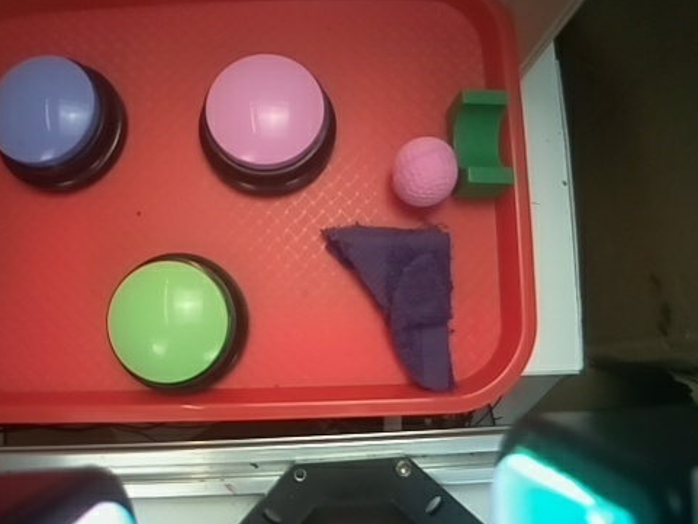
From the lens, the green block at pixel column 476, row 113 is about 31 cm away.
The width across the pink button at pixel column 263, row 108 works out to 7 cm.
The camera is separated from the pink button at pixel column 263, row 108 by 29 cm.
